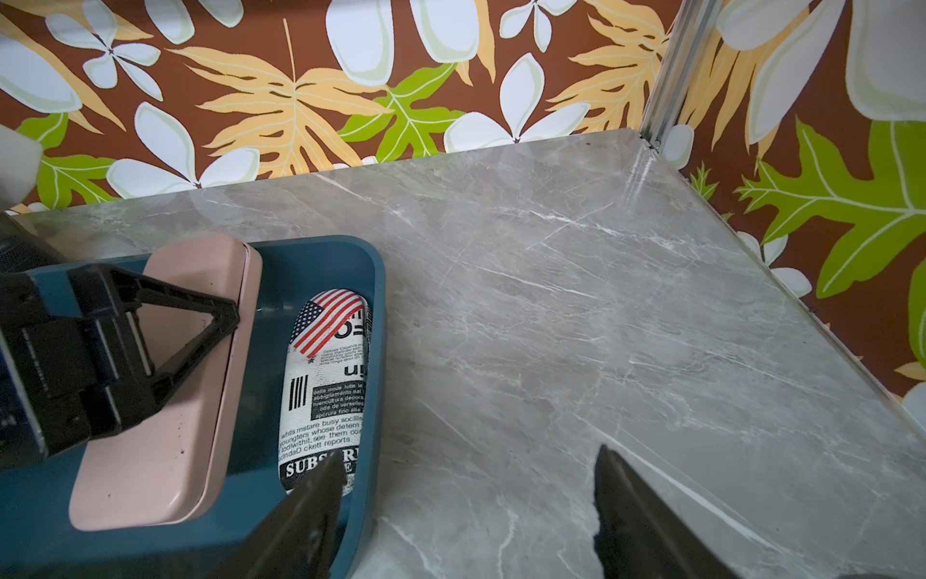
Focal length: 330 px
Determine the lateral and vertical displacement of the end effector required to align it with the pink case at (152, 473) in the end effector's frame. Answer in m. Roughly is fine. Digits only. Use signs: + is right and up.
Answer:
[-0.16, -0.07]
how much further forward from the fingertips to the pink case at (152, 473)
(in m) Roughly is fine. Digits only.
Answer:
0.05
